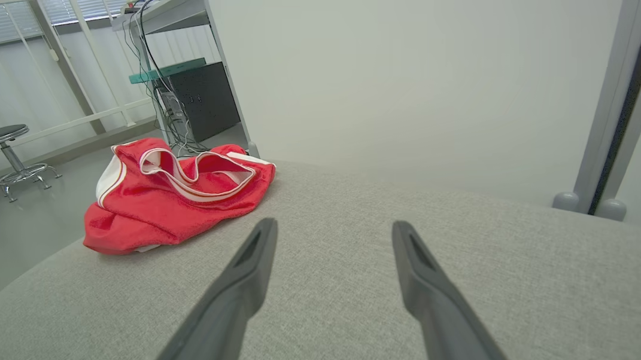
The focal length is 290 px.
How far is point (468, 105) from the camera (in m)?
0.574
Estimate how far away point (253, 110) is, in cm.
101.9
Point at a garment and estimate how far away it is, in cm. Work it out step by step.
Location: (164, 191)
Endpoints: (95, 192), (256, 206)
Apparent size = √((256 − 95)² + (206 − 192)²) = 162 px
Real size ≈ 19.8 cm
Depth = focal length × real size ÷ apparent size = 290 × 19.8 ÷ 162 = 35.4 cm
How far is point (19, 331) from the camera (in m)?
0.270
